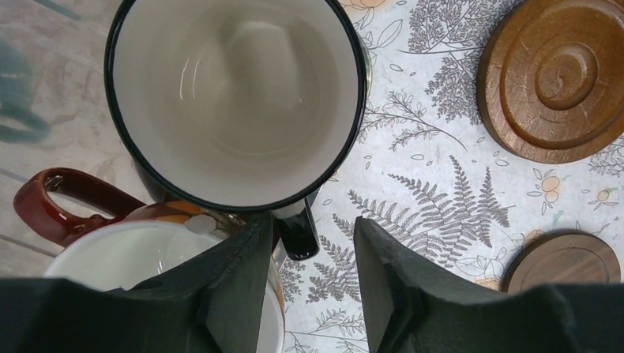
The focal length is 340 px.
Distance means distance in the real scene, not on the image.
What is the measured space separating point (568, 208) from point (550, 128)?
67 mm

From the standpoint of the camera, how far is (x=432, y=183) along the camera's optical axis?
23.0 centimetres

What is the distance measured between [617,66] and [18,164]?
0.381 metres

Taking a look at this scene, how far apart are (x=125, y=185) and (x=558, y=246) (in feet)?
0.994

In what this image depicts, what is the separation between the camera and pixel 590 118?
0.215 metres

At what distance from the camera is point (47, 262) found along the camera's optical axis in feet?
0.755

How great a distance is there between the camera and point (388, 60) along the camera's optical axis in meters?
0.210

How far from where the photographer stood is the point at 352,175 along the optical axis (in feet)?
0.742

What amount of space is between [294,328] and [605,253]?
9.32 inches

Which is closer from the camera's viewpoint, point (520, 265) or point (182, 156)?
point (182, 156)

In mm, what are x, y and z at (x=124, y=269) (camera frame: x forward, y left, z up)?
(194, 107, -53)

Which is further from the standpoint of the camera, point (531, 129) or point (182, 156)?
point (531, 129)

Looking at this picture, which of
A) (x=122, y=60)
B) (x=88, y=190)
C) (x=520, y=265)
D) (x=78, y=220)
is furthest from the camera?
(x=520, y=265)

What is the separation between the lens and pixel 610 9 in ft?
0.652

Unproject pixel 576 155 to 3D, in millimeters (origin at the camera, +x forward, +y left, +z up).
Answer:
(220, -175, 14)

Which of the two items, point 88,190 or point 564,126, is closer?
point 88,190

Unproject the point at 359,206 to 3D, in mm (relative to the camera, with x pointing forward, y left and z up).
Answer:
(232, -33, -21)

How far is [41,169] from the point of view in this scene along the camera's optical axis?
21.6 cm

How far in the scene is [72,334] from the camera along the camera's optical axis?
3.2cm

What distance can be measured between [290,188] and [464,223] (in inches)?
6.43

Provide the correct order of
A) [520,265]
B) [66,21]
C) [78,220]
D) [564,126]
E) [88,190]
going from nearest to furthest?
[78,220] → [88,190] → [66,21] → [564,126] → [520,265]

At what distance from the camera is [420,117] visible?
0.219 metres

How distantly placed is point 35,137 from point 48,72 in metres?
0.041
